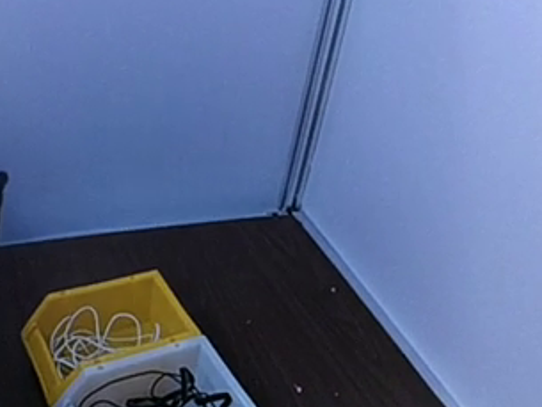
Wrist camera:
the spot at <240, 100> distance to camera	956 millimetres
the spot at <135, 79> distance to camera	852 millimetres
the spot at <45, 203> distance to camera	888 millimetres
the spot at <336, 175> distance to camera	980 millimetres
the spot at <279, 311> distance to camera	824 millimetres
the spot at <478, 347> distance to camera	713 millimetres
